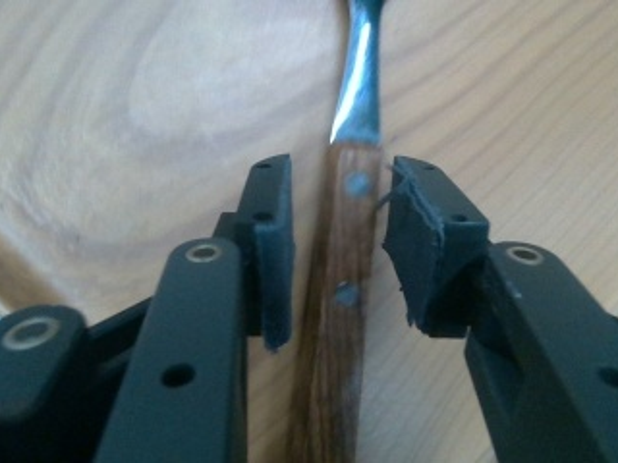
1. Which of the point at (10, 70) and the point at (445, 220) is at the front, depth-wise? Answer in a sentence.
That's the point at (445, 220).
2. Which of these is closer to the viewer: the point at (288, 284) or the point at (155, 193)? Tell me briefly.
The point at (288, 284).
3. What's the distance from my viewpoint to the fork at (344, 290)? Answer in a sentence.
The fork at (344, 290) sits about 0.106 m away.
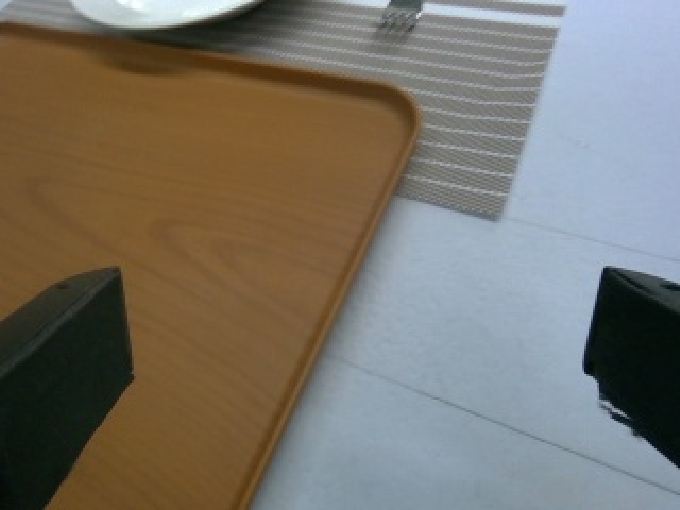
4. Which of the point at (381, 81) and the point at (457, 324) is at the front, depth-wise? Answer in a sentence.
That's the point at (457, 324).
5. Which of these is closer to the viewer: the point at (483, 430) or the tray at (266, 211)? Tell me briefly.
The point at (483, 430).
6. What's the distance from my viewpoint to the point at (264, 86)? Answer in a sentence.
The point at (264, 86) sits about 0.283 m away.
